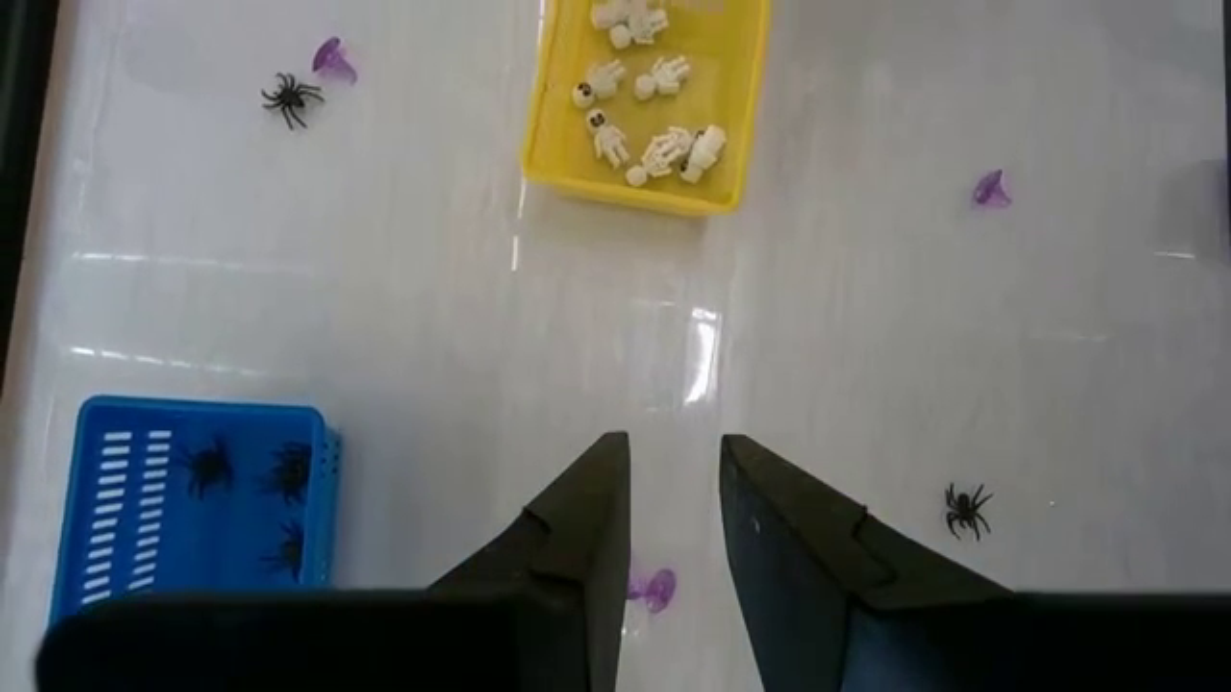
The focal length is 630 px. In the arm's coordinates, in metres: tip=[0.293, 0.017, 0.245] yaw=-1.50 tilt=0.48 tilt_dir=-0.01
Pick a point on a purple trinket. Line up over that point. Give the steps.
Purple trinket: pixel (654, 589)
Going straight down, the gripper lands at: (623, 442)
Error right in the picture ≈ 0.017 m
Error up in the picture ≈ -0.081 m
Picture right, in the arm's axes = (cos(yaw), sin(yaw)) = (cos(-1.50), sin(-1.50)) = (0.071, -0.997)
Picture up, in the arm's axes = (-sin(yaw), cos(yaw)) = (0.997, 0.071)
Move = error right * picture right + error up * picture up = 0.017 * (0.071, -0.997) + (-0.081) * (0.997, 0.071) = (-0.080, -0.023) m
New position = tip + move = (0.293, 0.017) + (-0.080, -0.023) = (0.213, -0.006) m
Distance to move = sqrt((-0.080)^2 + (-0.023)^2) = 0.083 m
Already lined up (within 0.02 m)? 0.083 >= 0.02, so no
